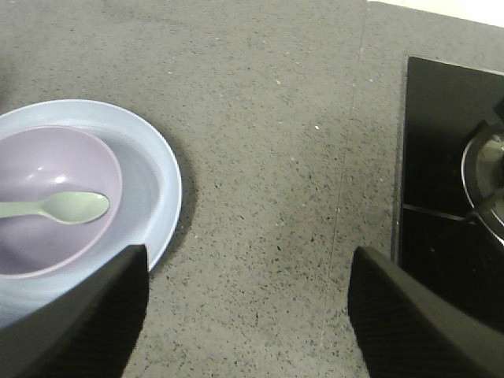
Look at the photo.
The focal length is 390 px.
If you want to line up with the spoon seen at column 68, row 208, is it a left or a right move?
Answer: Left.
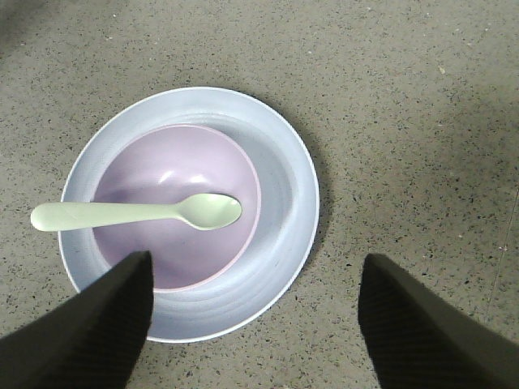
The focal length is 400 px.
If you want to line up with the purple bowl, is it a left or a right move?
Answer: Left.
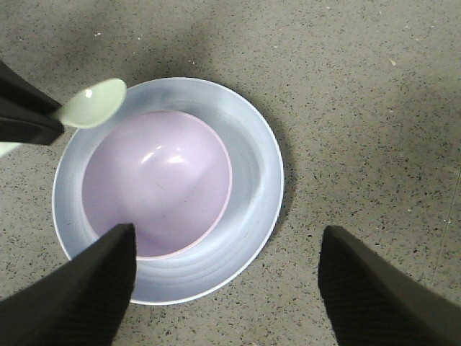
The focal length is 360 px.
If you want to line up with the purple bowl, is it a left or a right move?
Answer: Left.
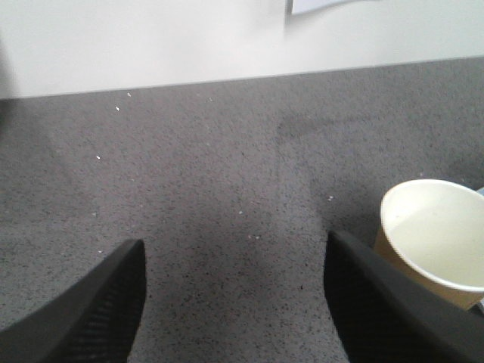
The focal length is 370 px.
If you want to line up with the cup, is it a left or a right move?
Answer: Right.
